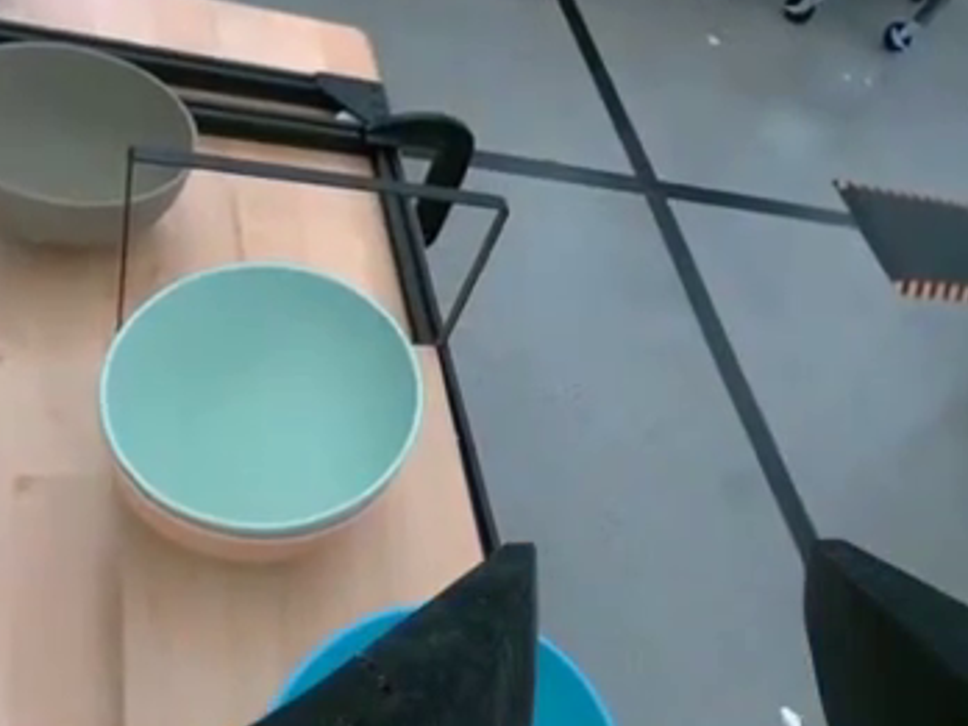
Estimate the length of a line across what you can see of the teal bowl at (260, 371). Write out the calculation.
Physical span ≈ 14.7 cm
Edges: (101, 400), (421, 400)
Span in pixels = 421 − 101 = 320 px
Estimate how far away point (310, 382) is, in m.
0.49
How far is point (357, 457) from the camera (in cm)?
46.4
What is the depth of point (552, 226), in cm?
223.1
